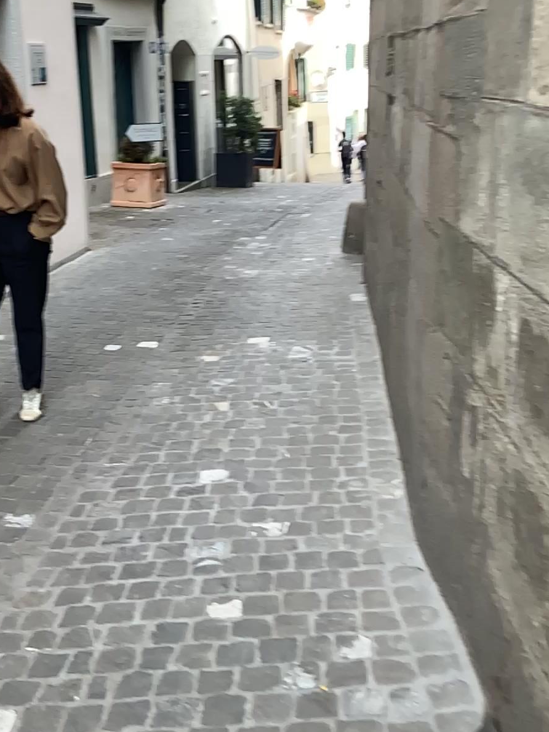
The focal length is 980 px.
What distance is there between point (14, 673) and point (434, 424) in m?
1.29

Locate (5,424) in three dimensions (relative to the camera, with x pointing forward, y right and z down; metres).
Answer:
(4.25, -1.15, 0.25)

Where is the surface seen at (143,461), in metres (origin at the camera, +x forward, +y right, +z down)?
(3.91, -0.51, 0.37)

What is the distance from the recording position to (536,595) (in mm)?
2006

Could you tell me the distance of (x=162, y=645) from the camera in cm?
269

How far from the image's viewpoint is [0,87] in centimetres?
410

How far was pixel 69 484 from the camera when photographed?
3719 millimetres

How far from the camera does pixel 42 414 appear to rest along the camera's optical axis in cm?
444

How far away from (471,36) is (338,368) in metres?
2.68

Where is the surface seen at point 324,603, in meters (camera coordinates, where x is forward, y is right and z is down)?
(2.84, 0.14, 0.66)

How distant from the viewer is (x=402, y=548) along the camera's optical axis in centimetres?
312

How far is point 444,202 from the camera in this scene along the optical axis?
8.80 feet

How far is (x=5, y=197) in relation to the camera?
405 cm

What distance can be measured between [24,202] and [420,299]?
6.38ft

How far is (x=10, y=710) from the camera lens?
2.46 metres
